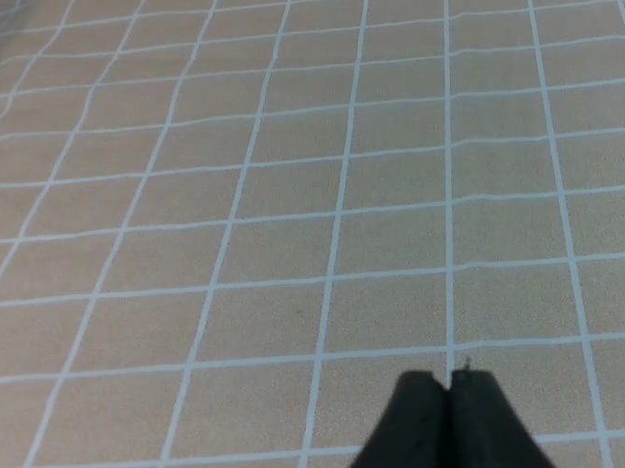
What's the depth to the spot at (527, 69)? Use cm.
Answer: ~40.8 centimetres.
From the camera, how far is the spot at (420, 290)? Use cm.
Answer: ~31.6 centimetres.
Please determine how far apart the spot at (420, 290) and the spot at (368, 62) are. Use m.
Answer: ~0.168 metres.
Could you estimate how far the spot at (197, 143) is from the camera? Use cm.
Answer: ~41.9 centimetres.
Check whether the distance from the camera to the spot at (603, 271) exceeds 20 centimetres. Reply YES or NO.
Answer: YES.
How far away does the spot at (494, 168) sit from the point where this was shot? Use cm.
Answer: ~35.8 centimetres.
